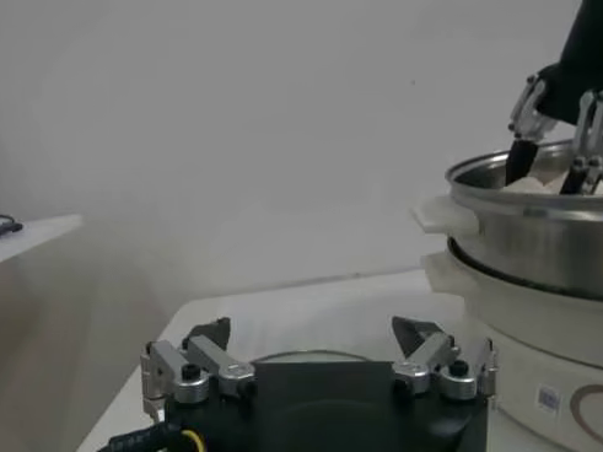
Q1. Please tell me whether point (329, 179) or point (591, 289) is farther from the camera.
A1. Point (329, 179).

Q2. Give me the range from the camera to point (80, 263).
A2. 77.6 centimeters.

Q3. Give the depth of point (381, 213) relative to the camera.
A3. 72.7 centimeters.

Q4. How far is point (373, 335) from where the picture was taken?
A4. 55.4 centimeters.

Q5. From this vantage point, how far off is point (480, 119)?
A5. 67.7 centimeters.

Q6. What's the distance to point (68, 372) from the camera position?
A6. 84.5 centimeters.

